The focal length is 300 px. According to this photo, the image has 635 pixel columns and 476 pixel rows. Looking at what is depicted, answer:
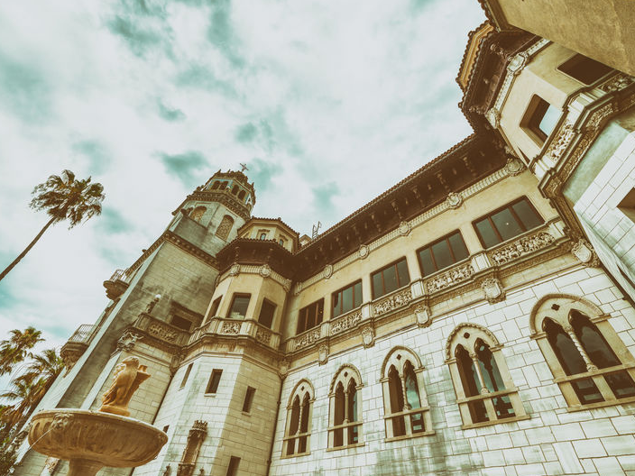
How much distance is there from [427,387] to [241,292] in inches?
406

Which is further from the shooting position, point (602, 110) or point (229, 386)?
point (229, 386)

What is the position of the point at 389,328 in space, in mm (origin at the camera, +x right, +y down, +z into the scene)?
(2735, 3453, 11177)

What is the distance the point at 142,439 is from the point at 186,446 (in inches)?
242

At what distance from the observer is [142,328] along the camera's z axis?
47.9 ft

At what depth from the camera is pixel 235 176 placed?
91.1 feet

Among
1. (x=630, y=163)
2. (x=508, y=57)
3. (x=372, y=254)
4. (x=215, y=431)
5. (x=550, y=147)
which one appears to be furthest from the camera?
(x=372, y=254)

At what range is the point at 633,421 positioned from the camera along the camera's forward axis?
5569 mm

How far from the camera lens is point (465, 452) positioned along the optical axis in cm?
740

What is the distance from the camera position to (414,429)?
28.8 ft

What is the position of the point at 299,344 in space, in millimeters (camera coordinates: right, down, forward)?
(-839, 5178, 14349)

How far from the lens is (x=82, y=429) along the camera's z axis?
544cm

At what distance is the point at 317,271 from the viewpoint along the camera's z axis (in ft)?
54.9

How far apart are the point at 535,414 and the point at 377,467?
4.69 meters

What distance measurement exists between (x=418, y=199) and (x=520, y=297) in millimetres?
6333

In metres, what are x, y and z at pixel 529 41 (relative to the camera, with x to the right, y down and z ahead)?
(6.36, -5.89, 8.66)

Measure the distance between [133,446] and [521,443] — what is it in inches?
328

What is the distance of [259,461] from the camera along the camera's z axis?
37.9 feet

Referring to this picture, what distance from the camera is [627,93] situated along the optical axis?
587 centimetres

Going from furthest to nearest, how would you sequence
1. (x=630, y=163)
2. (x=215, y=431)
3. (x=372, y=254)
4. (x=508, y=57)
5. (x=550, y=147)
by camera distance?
(x=372, y=254) → (x=215, y=431) → (x=508, y=57) → (x=550, y=147) → (x=630, y=163)

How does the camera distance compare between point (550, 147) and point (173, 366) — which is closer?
point (550, 147)

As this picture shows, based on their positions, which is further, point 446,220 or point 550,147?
point 446,220

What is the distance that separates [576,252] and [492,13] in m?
7.28
